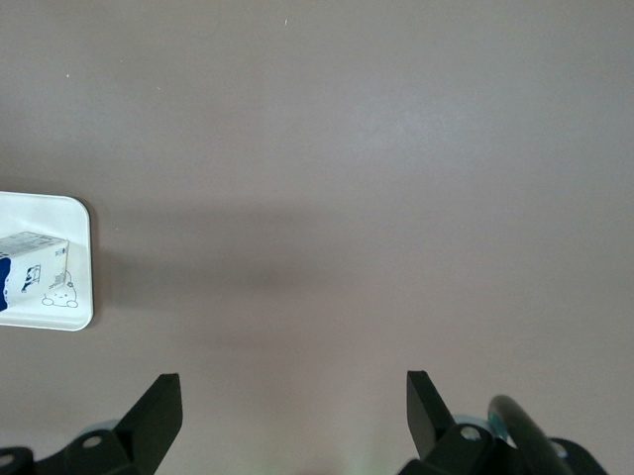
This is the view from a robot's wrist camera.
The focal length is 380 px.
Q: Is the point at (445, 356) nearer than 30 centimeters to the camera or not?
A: No.
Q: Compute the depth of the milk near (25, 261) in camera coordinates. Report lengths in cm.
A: 50.9
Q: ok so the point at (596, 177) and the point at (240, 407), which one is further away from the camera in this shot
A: point at (240, 407)
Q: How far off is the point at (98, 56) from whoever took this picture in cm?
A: 54.9
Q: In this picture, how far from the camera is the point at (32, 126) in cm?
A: 57.1
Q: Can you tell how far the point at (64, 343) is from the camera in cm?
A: 63.9
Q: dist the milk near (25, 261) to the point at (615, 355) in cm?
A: 88.3
